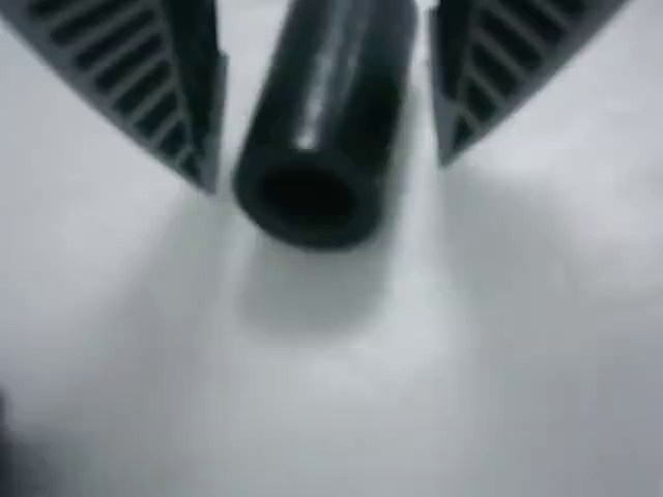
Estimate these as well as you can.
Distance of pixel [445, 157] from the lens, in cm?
In this image, the depth of pixel [445, 157] is roughly 9.5 cm.
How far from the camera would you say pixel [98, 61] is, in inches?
Along the camera's viewing axis, pixel [98, 61] is 2.6 in out.
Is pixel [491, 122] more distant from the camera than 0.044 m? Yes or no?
Yes
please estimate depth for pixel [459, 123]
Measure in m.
Looking through the camera, pixel [459, 123] is about 0.086 m away.
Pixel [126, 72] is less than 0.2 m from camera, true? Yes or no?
Yes
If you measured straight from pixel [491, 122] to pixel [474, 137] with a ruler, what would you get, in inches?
The real-world distance between pixel [491, 122] and pixel [474, 137] is approximately 0.2 in.
